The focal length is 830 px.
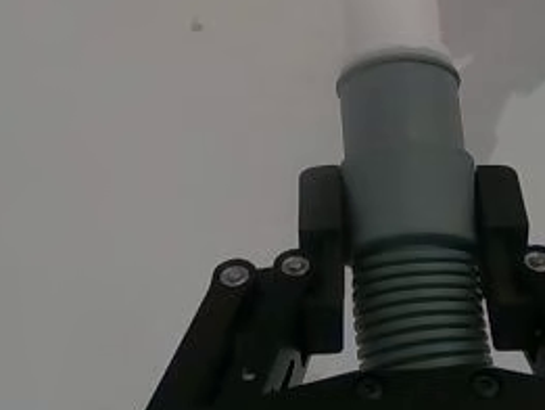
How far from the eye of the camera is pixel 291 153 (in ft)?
0.968

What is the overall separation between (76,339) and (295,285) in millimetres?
152

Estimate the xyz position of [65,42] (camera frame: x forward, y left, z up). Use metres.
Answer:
(0.349, 0.085, 0.068)

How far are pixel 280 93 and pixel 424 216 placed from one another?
171 millimetres

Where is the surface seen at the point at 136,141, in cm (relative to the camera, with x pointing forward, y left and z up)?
(31.5, 5.0, 2.4)

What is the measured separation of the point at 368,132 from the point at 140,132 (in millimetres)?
175

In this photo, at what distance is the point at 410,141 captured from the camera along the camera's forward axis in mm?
152

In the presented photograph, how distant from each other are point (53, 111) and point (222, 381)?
0.728 ft

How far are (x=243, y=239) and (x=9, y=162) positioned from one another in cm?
10.3

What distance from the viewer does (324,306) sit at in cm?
14.5

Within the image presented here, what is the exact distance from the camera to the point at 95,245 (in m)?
0.297

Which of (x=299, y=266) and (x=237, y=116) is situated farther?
(x=237, y=116)

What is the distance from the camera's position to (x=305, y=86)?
12.15 inches

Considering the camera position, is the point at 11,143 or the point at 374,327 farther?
the point at 11,143

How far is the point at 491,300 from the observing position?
0.461ft

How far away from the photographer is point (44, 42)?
352mm

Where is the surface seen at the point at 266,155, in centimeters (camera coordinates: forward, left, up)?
(29.7, 0.2, 1.8)

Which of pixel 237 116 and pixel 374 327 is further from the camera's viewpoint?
pixel 237 116

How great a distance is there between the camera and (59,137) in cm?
32.5

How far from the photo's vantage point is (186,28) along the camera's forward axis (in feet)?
1.108

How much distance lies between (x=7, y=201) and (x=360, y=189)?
197 millimetres
